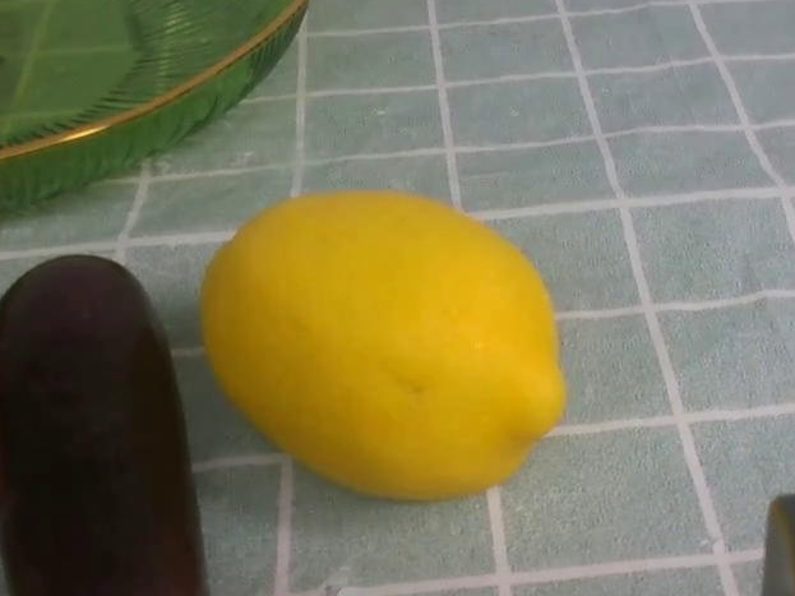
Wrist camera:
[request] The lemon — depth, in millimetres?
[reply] 232 mm
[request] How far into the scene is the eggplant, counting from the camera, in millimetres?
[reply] 216 mm
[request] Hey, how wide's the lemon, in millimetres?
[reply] 80 mm
